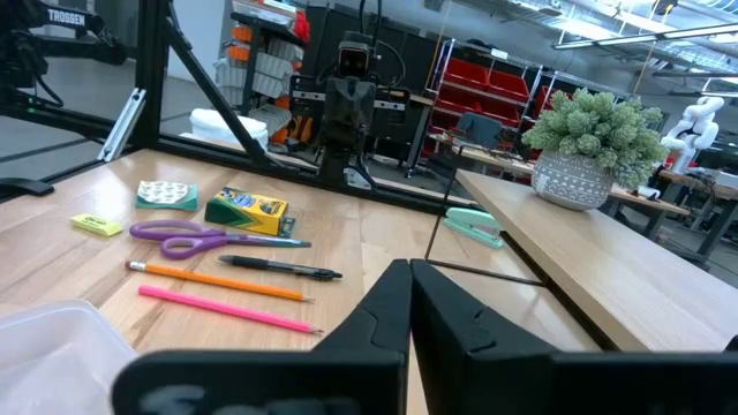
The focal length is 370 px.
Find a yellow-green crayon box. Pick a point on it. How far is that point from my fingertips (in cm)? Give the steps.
Where the fingertips would meet: pixel (406, 272), depth ≈ 10.9 cm
Yellow-green crayon box: pixel (239, 209), depth ≈ 49.3 cm
Ahead = object depth - fingertip depth = 49.3 - 10.9 = 38.4 cm
Right of the fingertips ≈ -18.5 cm
Down from the fingertips ≈ -1.8 cm
Straight-line distance = sqrt(ahead^2 + right^2 + down^2) = sqrt(38.4^2 + (-18.5)^2 + (-1.8)^2) = 42.7 cm
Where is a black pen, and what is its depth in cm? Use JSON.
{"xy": [321, 274], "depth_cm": 43.5}
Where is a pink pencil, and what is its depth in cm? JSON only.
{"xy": [270, 318], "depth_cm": 34.6}
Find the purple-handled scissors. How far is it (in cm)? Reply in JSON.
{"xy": [196, 236], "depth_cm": 43.3}
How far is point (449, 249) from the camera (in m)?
0.621
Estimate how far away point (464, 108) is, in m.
4.077
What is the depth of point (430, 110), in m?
3.993
